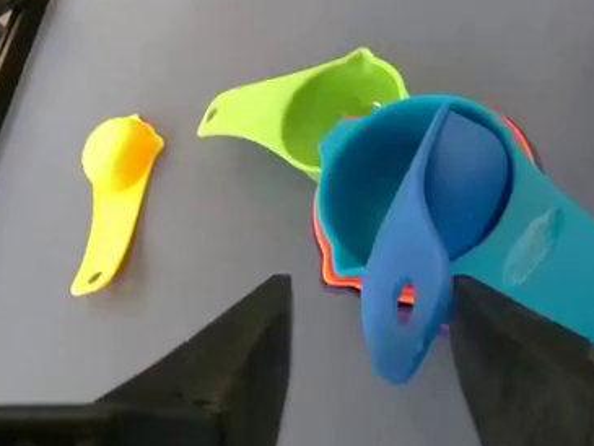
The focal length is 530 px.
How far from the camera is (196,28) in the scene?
15.27 inches

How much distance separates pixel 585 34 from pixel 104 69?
1.127 feet

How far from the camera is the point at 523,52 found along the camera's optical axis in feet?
0.825

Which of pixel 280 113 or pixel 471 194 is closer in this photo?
pixel 471 194

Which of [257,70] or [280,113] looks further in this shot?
[257,70]

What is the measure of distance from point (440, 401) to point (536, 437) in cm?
14.1

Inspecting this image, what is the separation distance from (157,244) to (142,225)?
2.1 centimetres

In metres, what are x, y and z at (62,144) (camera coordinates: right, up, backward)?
(-0.176, 0.060, -0.402)

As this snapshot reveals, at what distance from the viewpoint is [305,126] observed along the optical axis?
10.52 inches

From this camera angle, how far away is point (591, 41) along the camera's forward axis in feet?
0.775

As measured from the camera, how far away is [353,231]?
0.184 meters

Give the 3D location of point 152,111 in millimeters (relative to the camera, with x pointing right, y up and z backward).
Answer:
(-100, 78, -368)

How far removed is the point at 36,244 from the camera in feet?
1.189

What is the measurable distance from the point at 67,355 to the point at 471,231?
24.7 cm

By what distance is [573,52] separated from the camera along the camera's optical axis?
9.39 inches

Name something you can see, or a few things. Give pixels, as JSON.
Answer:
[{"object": "blue cup", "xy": [425, 174]}]

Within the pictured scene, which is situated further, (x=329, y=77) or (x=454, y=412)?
(x=329, y=77)

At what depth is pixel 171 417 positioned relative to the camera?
0.046m
